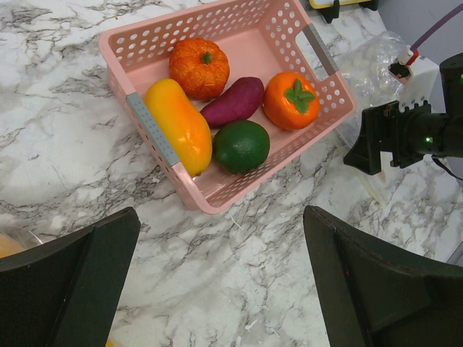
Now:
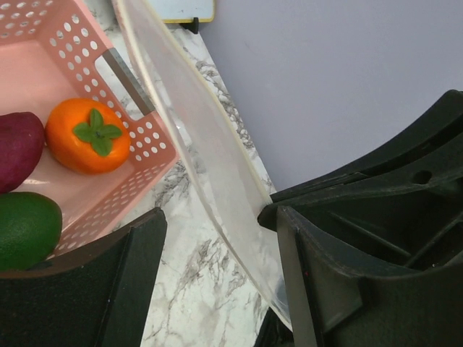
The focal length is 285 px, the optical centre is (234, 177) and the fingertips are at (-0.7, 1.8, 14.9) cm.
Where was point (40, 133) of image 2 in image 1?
[261, 89]
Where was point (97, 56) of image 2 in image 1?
[298, 32]
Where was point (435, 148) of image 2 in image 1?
out of view
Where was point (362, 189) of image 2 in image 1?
out of view
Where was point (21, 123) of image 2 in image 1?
[252, 81]
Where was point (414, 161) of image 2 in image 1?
out of view
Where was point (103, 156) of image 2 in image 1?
[301, 113]
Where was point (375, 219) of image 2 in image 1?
out of view
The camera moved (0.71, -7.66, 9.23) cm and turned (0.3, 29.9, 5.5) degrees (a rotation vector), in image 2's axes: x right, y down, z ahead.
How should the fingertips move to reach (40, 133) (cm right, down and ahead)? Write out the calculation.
Match in image 1: (261, 89)
Lens distortion: small
With the camera's turn undone = (261, 89) rotated by (-0.3, -29.9, -5.5) degrees = (95, 87)
Parallax in x = 95 − 40 = 55 px
Pixels from centre = 95 − 234 = -139 px
Depth = (focal length × move right − pixels from centre × move ahead) ÷ parallax = (285 × 0.71 − (-139) × 9.23) ÷ 55 = (202.35 − (-1282.97)) ÷ 55 = 1485.32 ÷ 55 = 27.0 cm
Right of the camera ≈ -18.7 cm
Down from the camera ≈ -4.2 cm
From the fingertips = (right, down, depth) − fingertips = (-18.7, -4.2, 27.0) − (-0.7, 1.8, 14.9) = (-18.0, -6.0, 12.1) cm
Between the fingers? no
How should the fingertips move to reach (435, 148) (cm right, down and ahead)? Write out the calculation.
Match in image 1: out of view, so can't triangulate
Depth by eye ≈ 14.1 cm
Right of the camera ≈ 10.1 cm
Down from the camera ≈ -1.4 cm
From the fingertips = (right, down, depth) − fingertips = (10.1, -1.4, 14.1) − (-0.7, 1.8, 14.9) = (10.8, -3.2, -0.8) cm
Between the fingers? no
